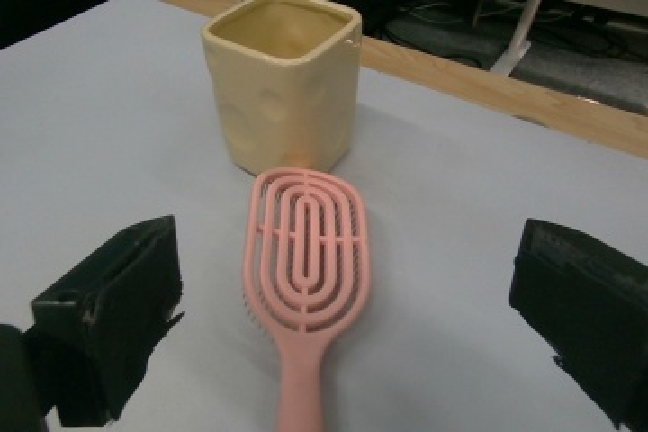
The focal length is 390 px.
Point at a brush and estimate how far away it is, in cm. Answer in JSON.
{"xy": [306, 234], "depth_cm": 23.6}
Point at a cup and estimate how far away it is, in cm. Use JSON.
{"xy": [285, 85], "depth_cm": 22.3}
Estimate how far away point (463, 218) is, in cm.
28.1
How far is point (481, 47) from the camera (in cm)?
163.2
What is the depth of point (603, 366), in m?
0.068
